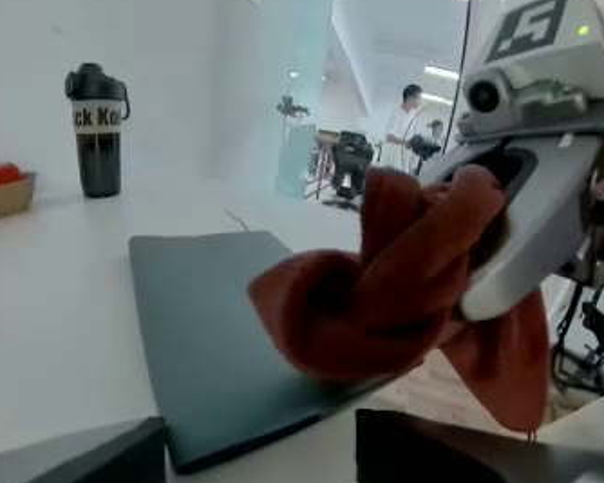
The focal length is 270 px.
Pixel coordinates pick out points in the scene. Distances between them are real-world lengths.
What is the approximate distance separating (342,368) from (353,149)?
3.145 metres

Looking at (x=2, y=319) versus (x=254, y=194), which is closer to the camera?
(x=2, y=319)

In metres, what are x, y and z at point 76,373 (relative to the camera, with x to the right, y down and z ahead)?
(-0.117, 0.066, 0.101)

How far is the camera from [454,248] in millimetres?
78

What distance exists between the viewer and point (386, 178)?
8.7cm

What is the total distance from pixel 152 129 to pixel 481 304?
31.45 inches

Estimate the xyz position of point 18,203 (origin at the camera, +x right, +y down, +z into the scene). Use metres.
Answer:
(-0.416, -0.078, 0.283)

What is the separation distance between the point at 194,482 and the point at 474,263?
0.131 metres

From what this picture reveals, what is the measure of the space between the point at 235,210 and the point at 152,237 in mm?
199

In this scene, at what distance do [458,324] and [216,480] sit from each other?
11.4cm

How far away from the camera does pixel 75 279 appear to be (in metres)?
0.175

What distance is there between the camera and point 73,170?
0.466 m

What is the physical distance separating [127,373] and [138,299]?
0.182 ft

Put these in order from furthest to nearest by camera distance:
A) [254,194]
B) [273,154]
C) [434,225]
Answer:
[273,154] → [254,194] → [434,225]

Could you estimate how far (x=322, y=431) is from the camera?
110mm

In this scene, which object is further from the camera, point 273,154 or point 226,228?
point 273,154

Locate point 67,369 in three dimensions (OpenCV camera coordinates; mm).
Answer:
(-123, 65, 101)

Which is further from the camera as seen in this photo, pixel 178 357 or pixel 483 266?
pixel 178 357

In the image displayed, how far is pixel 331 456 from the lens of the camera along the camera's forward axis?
9.8cm

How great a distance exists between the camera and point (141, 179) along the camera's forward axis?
0.566 m

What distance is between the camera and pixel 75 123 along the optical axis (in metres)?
0.342

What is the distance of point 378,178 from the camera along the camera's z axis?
0.288 ft

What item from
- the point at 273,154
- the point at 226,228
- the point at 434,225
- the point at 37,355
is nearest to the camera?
the point at 434,225
